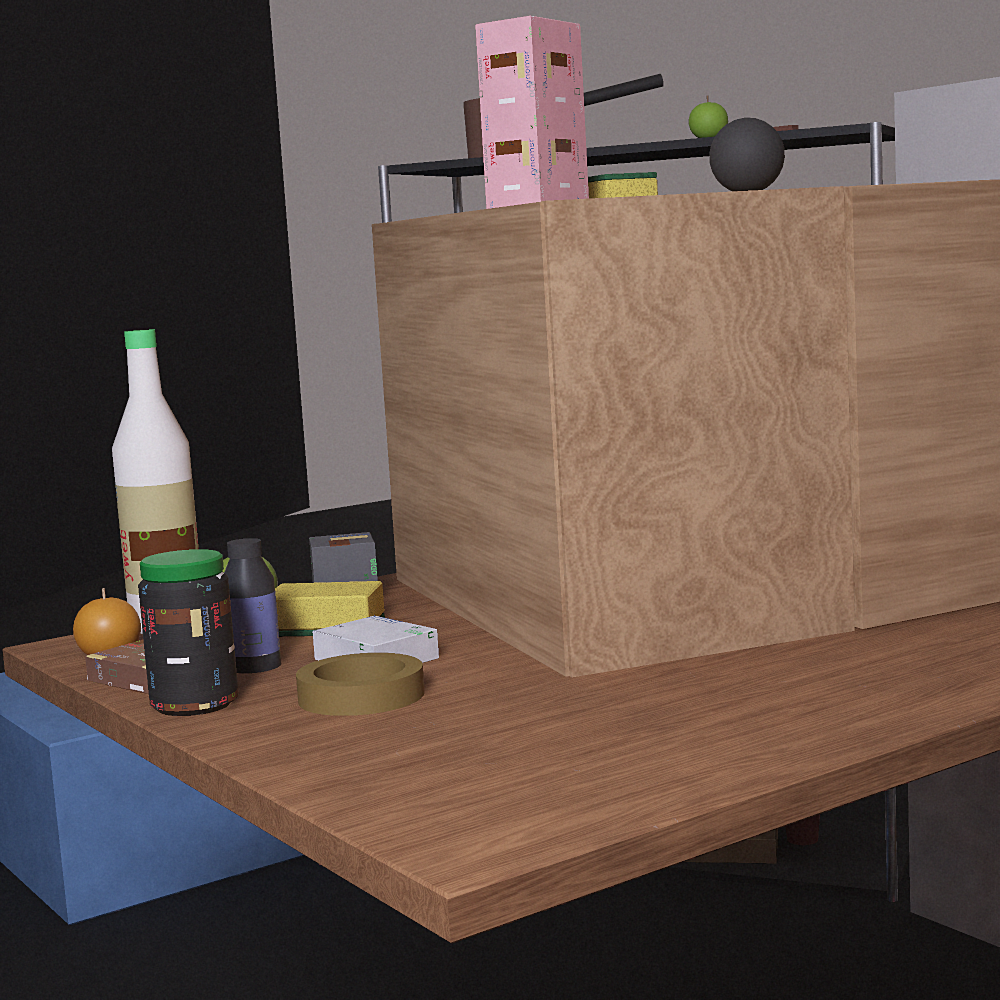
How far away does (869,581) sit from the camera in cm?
140.6

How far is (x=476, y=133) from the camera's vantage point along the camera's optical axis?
8.366 ft

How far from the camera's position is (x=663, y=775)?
1063mm

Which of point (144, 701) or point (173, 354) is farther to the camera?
point (173, 354)

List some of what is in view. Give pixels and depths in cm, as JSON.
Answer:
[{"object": "bottle", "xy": [150, 469], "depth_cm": 154.3}]

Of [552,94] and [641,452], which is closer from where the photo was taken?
[641,452]

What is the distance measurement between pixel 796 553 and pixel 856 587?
0.235 feet

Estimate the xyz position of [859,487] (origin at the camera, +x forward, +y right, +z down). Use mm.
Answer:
(1388, 319, -11)

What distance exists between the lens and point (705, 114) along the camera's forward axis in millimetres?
2387

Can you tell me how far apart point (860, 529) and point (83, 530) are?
4336 millimetres

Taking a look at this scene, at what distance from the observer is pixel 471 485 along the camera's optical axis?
4.894ft

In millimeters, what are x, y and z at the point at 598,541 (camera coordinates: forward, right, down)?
(1312, 83, 35)

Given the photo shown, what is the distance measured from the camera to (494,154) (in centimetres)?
151.8

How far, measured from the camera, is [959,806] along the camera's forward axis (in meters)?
2.29

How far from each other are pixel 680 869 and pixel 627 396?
147.1 cm

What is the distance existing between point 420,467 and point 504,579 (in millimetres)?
242

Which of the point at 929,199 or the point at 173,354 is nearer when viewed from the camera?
the point at 929,199

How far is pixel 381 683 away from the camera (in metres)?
1.25
